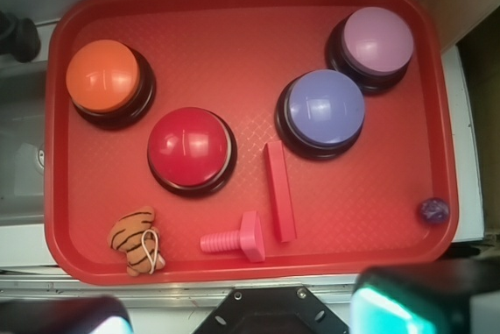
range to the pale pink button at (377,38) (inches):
10
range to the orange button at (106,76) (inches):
10
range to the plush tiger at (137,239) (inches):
10
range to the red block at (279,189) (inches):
10
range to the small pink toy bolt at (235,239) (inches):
11
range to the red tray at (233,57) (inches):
12
